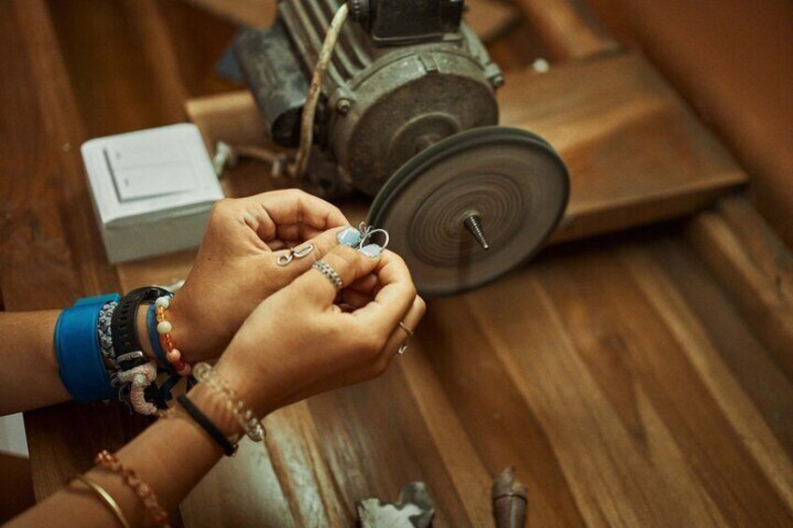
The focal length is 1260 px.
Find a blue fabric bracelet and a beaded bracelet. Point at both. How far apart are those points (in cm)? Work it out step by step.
Blue fabric bracelet: at (82, 350), depth ~ 81.4 cm
Beaded bracelet: at (167, 338), depth ~ 81.6 cm
Offset across the image ~ 5.5 cm
Depth offset = 81.6 - 81.4 = 0.2 cm
Distance = sqrt(offset across the image**2 + depth offset**2) = sqrt(5.5**2 + 0.2**2) = 5.5 cm
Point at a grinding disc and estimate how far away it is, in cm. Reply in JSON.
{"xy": [467, 192], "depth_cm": 88.6}
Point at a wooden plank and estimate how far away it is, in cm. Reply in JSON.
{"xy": [587, 133], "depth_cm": 104.8}
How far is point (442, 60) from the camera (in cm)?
90.5
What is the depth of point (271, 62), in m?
0.983
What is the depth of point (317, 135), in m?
0.960
